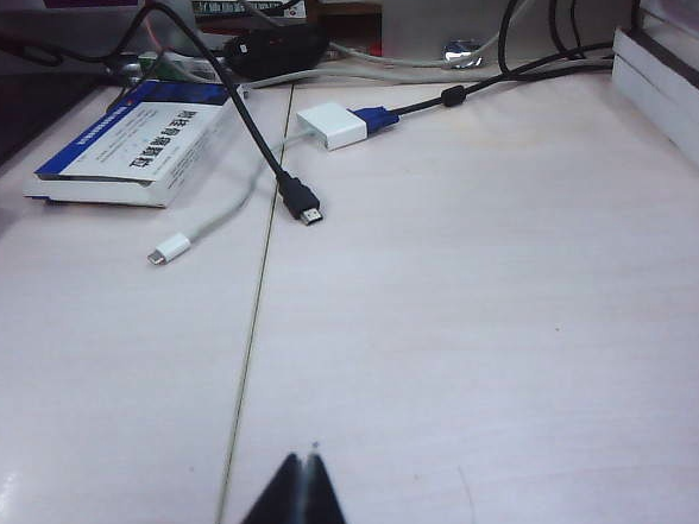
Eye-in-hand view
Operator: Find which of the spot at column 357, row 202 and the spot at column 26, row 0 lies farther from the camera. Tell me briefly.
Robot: The spot at column 26, row 0, by depth.
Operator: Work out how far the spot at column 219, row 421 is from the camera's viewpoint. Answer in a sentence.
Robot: The depth is 9.6 in.
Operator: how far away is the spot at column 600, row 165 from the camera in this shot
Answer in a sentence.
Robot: Its depth is about 16.2 in.
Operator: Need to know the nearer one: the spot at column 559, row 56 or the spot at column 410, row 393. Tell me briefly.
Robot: The spot at column 410, row 393, I think.
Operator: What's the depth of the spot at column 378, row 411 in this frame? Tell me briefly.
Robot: Roughly 9.6 in.
